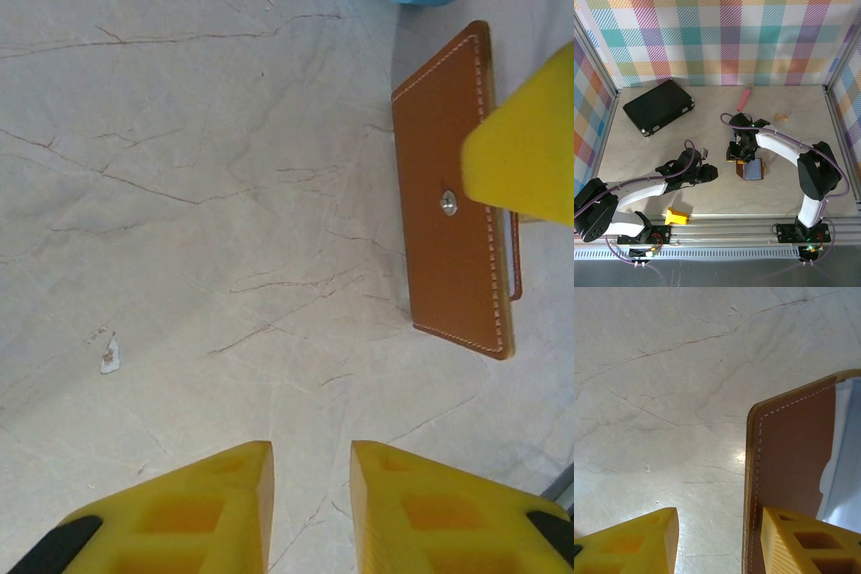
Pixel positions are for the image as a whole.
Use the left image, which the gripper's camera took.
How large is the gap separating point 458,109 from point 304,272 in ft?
0.26

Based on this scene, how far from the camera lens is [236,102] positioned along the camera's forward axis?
0.535 feet

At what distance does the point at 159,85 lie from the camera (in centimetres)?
14.6

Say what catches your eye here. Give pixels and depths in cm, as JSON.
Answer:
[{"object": "metal snap", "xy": [446, 202], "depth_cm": 17.7}]

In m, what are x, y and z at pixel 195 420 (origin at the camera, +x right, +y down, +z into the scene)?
(-0.030, 0.043, 0.154)

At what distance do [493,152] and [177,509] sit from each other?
0.304 ft

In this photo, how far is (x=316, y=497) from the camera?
7.33 inches

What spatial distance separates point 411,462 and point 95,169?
114 mm

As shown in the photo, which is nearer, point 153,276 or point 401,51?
point 153,276

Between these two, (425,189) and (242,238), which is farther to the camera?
(425,189)

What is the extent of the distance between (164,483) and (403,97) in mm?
179

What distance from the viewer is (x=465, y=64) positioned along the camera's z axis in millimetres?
154

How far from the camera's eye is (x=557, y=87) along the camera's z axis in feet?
0.27

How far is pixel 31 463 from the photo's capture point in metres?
0.13

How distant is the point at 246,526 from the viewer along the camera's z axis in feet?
0.20

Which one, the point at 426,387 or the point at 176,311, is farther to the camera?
the point at 426,387

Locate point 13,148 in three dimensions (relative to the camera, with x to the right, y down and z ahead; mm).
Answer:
(-70, -36, 123)

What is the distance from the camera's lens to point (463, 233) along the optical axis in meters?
0.17
